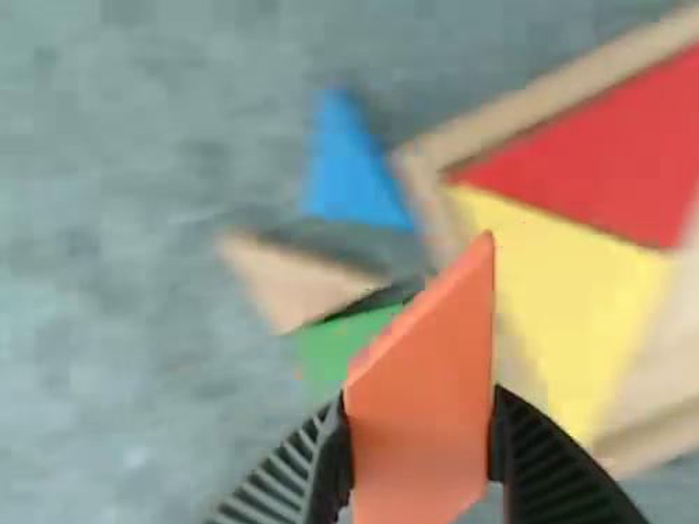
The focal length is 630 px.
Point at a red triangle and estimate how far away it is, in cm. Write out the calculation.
Location: (645, 147)
Edges: (618, 89), (684, 218)
Span in pixels = √((684 − 618)² + (218 − 89)²) = 145 px
Physical span ≈ 3.8 cm
Depth = focal length × physical span ÷ span in pixels = 630 × 3.8 ÷ 145 = 16.5 cm
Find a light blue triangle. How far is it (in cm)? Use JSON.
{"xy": [347, 171], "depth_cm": 17.0}
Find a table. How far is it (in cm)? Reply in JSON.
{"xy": [101, 210], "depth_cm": 17.7}
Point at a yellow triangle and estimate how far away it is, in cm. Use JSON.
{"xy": [576, 302], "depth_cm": 17.6}
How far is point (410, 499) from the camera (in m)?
0.129
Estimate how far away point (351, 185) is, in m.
0.172
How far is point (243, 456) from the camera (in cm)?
19.8
